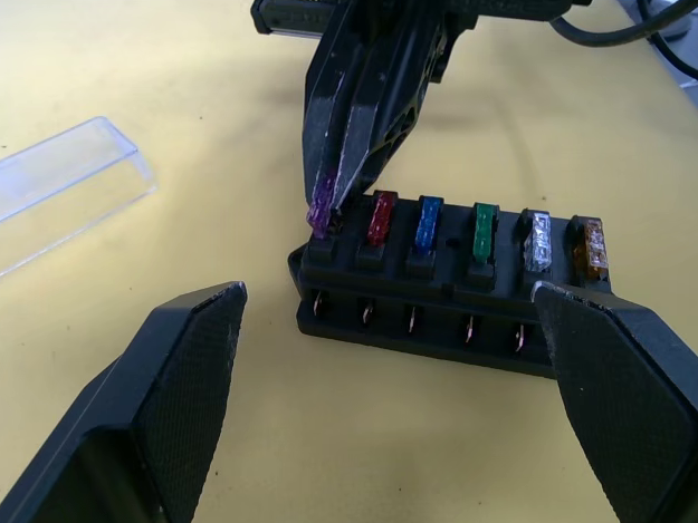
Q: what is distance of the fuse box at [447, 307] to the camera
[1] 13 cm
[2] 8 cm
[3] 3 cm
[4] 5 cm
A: 1
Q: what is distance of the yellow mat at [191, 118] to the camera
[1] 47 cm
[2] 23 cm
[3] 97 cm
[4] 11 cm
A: 2
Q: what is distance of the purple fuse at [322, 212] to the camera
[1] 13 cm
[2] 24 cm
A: 1
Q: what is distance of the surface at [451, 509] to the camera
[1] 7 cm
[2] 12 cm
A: 2
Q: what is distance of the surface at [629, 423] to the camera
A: 7 cm
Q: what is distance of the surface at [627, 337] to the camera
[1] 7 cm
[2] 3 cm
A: 1
